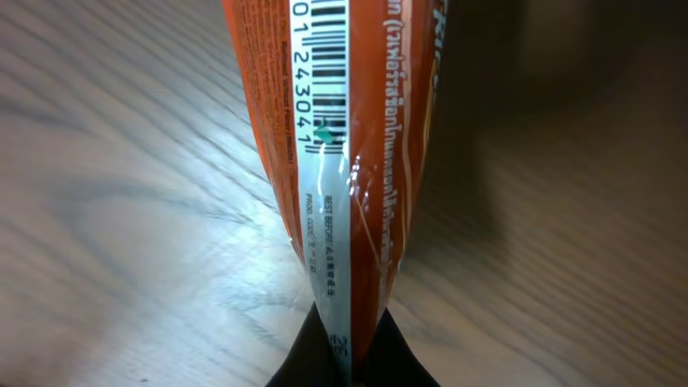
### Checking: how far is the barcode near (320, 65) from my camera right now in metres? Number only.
0.055

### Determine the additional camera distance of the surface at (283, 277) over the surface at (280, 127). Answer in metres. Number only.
0.105

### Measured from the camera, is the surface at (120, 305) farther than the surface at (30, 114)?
Yes

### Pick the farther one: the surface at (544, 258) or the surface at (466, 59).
surface at (544, 258)

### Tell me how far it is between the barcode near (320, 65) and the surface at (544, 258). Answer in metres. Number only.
0.140

